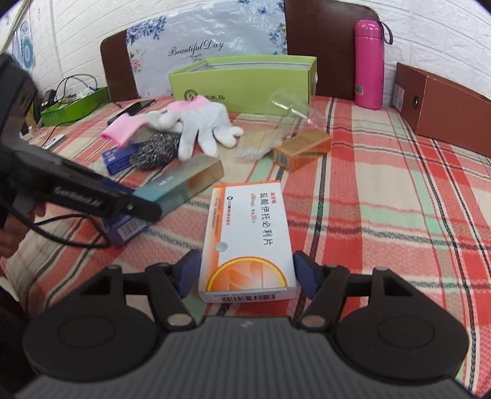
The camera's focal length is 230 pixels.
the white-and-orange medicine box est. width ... 6 centimetres
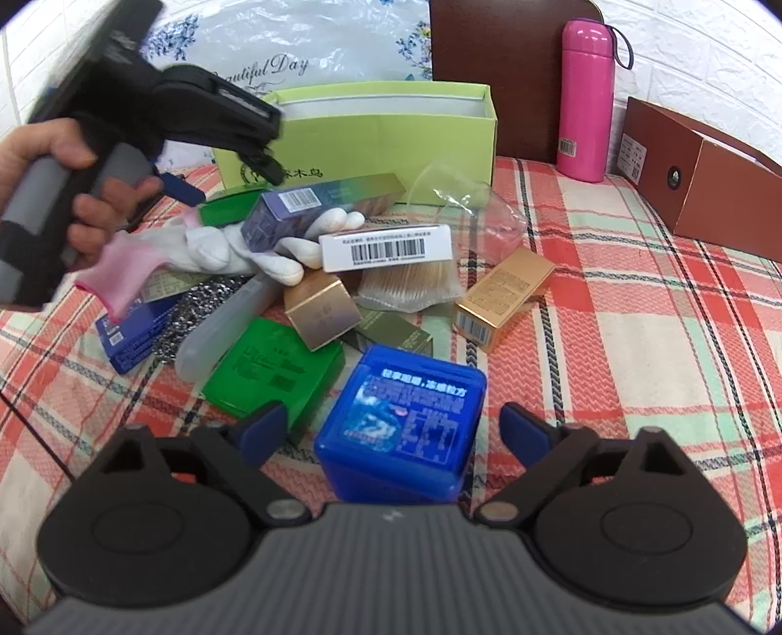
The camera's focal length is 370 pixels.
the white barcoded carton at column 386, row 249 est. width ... 2 centimetres
